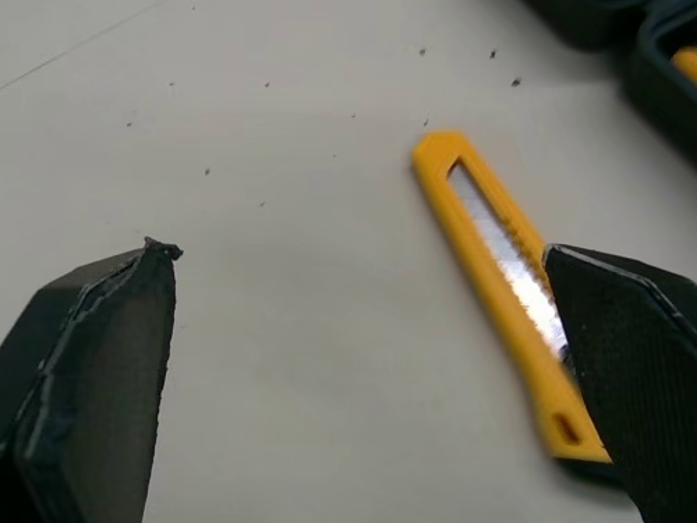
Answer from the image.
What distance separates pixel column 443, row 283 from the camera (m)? Around 0.199m.
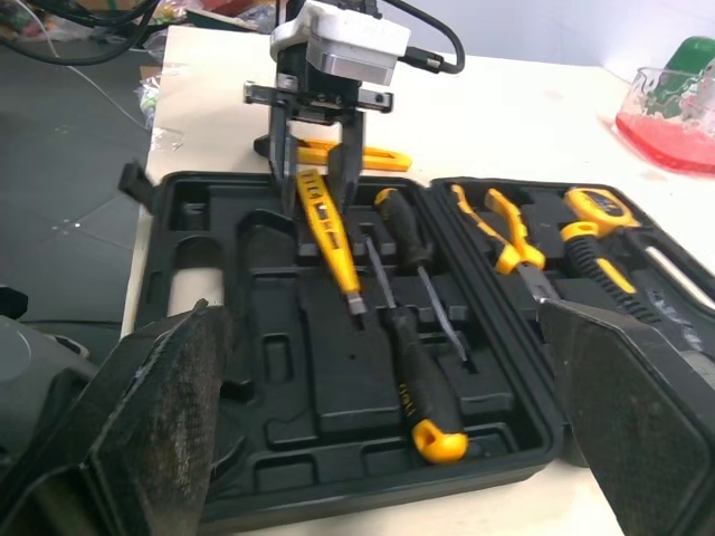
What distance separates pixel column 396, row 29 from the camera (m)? Around 0.209m.
